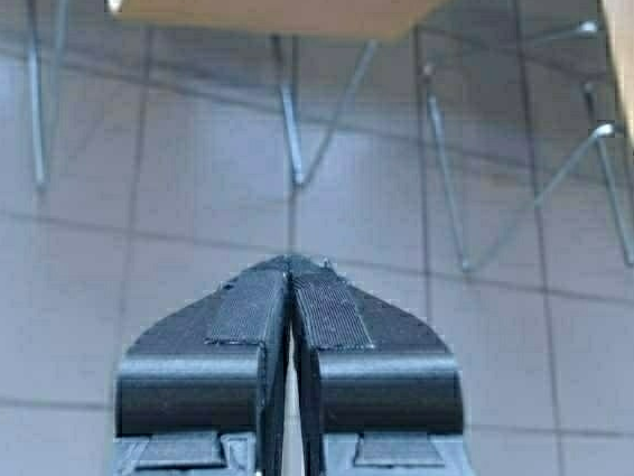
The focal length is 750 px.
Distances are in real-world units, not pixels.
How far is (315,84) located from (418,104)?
0.800 ft

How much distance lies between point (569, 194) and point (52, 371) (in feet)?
3.83

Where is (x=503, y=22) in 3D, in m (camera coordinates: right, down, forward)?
(0.438, -0.506, 1.762)

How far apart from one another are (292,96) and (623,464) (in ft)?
3.36

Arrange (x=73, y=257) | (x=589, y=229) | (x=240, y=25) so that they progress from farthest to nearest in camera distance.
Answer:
(x=589, y=229)
(x=73, y=257)
(x=240, y=25)

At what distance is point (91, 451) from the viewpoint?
1147 millimetres

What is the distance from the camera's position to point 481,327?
150.9 cm

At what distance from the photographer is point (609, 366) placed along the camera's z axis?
5.294ft

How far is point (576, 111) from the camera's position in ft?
5.78

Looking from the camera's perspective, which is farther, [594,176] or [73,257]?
[594,176]

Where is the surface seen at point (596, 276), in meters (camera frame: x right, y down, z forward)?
(0.622, 0.085, 1.667)

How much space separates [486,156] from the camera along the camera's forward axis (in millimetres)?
1623

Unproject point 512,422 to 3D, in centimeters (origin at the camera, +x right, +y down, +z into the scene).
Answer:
(38.8, 36.8, 147.9)

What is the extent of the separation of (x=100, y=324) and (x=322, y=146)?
535 mm

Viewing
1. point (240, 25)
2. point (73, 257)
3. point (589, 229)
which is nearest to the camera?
point (240, 25)

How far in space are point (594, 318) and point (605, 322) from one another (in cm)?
3.1

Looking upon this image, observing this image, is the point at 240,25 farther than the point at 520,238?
No

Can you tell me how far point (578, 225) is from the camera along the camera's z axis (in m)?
1.68

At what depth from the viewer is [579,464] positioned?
1.52 metres

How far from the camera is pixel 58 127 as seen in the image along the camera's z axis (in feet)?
4.12

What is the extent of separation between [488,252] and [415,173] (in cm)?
22.6

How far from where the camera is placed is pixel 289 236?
4.543 feet
